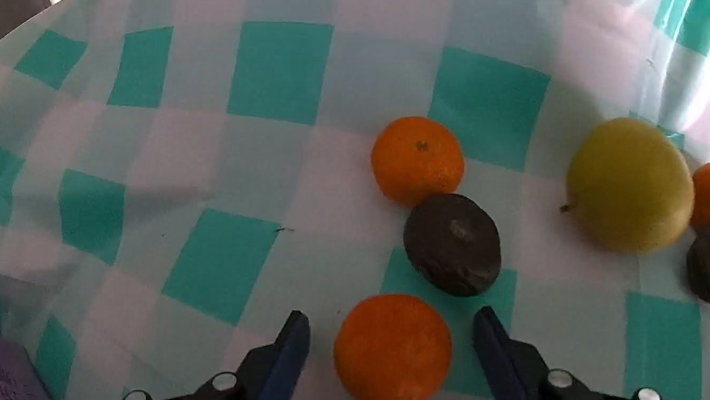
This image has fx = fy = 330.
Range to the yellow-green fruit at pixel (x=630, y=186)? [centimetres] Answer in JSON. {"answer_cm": 9.3}
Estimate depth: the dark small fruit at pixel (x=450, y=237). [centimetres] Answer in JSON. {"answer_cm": 9.9}
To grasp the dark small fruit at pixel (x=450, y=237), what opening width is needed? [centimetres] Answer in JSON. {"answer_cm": 3.5}
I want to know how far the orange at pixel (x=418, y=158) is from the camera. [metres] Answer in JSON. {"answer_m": 0.111}
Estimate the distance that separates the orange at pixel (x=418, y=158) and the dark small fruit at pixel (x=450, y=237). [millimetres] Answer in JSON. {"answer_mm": 31}
